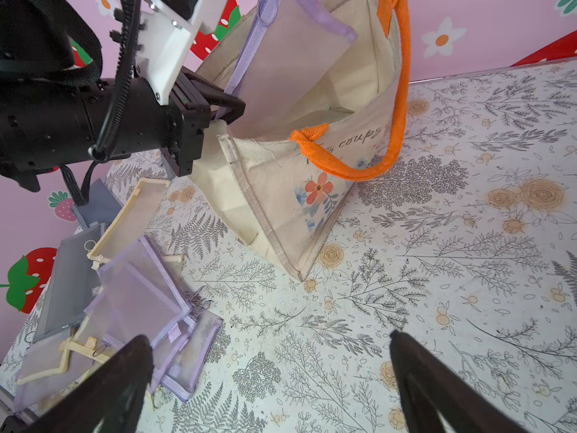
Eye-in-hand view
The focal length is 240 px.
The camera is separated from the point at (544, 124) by 15.1in.
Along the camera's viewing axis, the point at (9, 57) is 4.7in out.
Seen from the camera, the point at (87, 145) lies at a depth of 6.5in.
